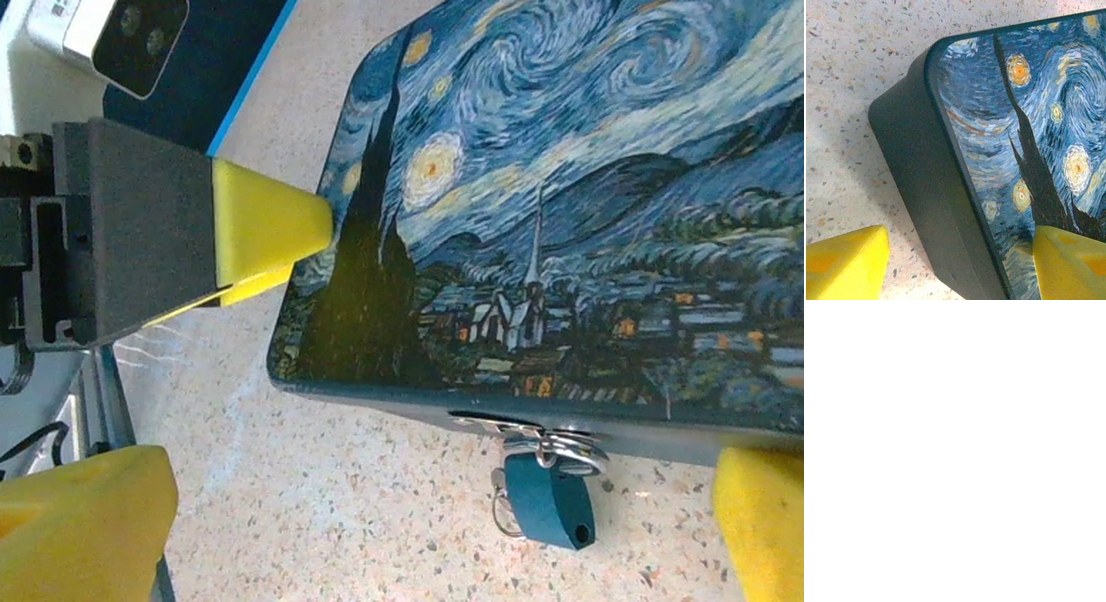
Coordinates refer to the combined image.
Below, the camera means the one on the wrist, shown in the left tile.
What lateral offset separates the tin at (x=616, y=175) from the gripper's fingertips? right by 3.2 cm
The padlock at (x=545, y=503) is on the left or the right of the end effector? right
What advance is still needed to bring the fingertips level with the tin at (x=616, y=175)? 3.1 cm
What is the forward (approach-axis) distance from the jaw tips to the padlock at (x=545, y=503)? 2.9 cm
